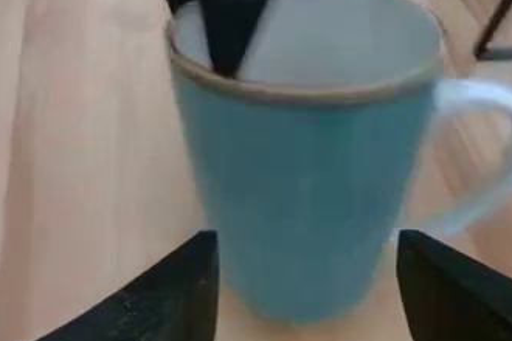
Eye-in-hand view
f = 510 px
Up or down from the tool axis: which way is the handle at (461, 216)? Down.
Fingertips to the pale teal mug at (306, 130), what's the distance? 4.8 cm.
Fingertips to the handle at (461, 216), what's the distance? 19.5 cm.
